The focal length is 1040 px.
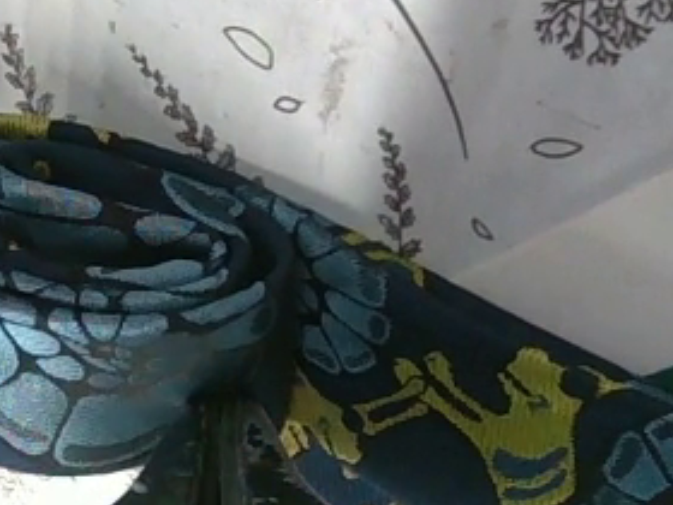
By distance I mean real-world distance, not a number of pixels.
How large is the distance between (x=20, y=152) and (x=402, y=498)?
0.229 ft

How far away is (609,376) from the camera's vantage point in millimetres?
121

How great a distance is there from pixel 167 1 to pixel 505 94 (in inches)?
2.03

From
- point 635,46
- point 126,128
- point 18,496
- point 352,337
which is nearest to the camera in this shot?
point 635,46

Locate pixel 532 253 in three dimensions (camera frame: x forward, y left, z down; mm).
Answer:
(127, -23, 0)

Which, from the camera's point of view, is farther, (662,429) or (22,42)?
(22,42)

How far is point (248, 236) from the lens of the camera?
0.458 ft

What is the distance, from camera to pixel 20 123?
14.5cm

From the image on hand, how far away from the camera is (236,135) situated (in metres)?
0.147

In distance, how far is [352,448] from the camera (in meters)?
0.140

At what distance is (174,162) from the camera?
148mm

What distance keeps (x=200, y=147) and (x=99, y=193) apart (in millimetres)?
18

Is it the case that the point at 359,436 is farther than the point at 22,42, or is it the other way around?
the point at 22,42

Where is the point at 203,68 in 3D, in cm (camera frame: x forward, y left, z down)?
(14.5, 1.9, -2.6)

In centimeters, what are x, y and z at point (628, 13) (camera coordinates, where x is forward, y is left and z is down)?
(11.1, -2.9, -2.4)

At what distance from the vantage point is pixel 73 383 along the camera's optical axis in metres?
0.129

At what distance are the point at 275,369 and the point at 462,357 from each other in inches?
1.07

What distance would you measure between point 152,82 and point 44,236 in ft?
0.103

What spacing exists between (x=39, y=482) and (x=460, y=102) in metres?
0.136

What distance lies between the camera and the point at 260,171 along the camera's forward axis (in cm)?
14.7

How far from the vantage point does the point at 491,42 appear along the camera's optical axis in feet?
0.395

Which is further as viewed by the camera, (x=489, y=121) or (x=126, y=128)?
(x=126, y=128)

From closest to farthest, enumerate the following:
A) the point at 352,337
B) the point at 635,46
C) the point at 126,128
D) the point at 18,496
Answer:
the point at 635,46, the point at 352,337, the point at 126,128, the point at 18,496
